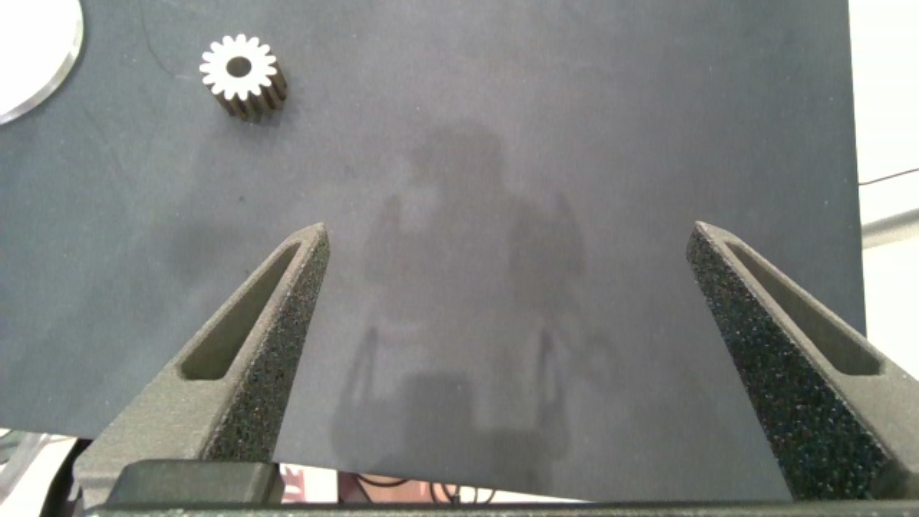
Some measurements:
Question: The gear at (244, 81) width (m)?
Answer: About 0.040 m.

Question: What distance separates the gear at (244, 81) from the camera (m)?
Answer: About 0.266 m.

